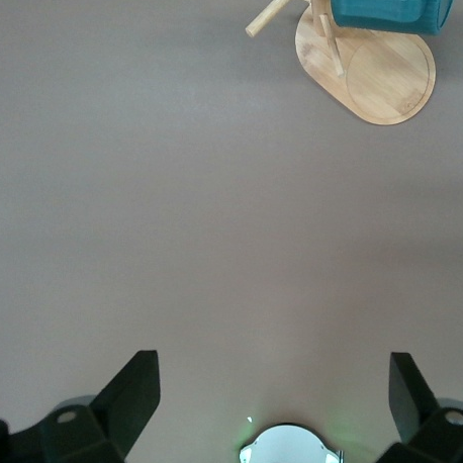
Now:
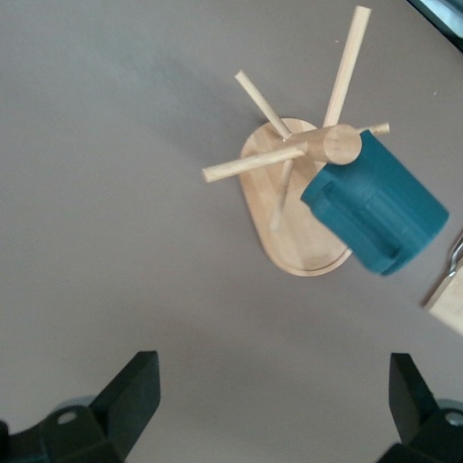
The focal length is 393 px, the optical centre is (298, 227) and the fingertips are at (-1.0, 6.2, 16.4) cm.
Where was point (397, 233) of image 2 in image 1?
out of view
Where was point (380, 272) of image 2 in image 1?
[413, 21]
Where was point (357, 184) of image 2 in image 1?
out of view
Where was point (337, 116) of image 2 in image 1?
out of view
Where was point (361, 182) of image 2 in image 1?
out of view
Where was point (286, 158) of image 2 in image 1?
out of view
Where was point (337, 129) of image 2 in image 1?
out of view
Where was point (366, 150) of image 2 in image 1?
out of view
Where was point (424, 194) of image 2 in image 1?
out of view
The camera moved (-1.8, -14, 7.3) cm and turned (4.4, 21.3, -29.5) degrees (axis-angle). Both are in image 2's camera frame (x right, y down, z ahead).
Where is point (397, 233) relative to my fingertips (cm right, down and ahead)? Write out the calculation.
Same point in image 1: out of view, so can't triangulate
Depth by eye ≈ 29.2 cm
Right of the camera = (x − centre x) × depth / focal length = (397 − 298) × 29.2 / 393 = 7.4 cm
Down from the camera = (y − centre y) × depth / focal length = (233 − 227) × 29.2 / 393 = 0.4 cm
Offset = (right, down, depth) − fingertips = (7.4, 0.4, 29.2) − (-1.0, 6.2, 16.4) = (8.4, -5.8, 12.8) cm
Between the fingers? no
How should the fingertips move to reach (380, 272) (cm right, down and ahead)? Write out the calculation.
Same point in image 1: (413, 21)
Lens distortion: small
Corrected for the turn = (413, 21) rotated by (-4.4, -21.3, 29.5) degrees = (338, 110)
Disparity in y = 110 − 272 = -162 px
Pixels from centre = 110 − 227 = -117 px
Depth = (focal length × move down − pixels from centre × move ahead) / disparity = (393 × (-14) − (-117) × 7.3) / (-162) = (-5502 − (-854.1)) / (-162) = -4647.9 / (-162) = 28.7 cm
Right of the camera = (x − centre x) × depth / focal length = (380 − 298) × 28.7 / 393 = 6.0 cm
Down from the camera = (y − centre y) × depth / focal length = (272 − 227) × 28.7 / 393 = 3.3 cm
Offset = (right, down, depth) − fingertips = (6.0, 3.3, 28.7) − (-1.0, 6.2, 16.4) = (7.0, -2.9, 12.3) cm
Between the fingers? no
